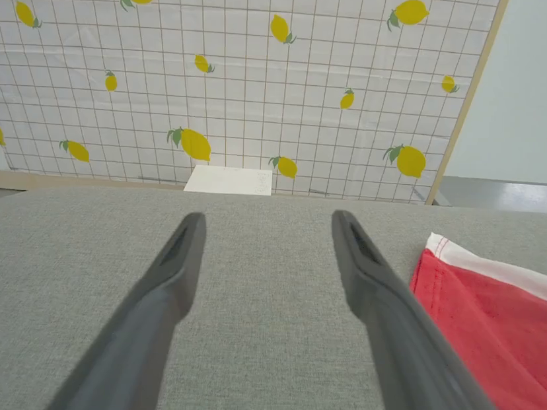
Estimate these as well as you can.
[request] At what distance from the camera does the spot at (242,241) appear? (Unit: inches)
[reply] I'd estimate 12.2 in.
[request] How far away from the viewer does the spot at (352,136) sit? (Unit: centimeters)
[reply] It's about 84.2 cm away.
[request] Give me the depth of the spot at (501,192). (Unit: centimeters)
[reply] Estimated at 112.3 cm.
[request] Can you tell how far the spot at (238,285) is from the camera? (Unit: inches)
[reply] I'd say 10.3 in.
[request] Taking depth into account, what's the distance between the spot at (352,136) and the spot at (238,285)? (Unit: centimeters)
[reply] About 67.1 cm apart.
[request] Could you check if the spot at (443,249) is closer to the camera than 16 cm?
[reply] No
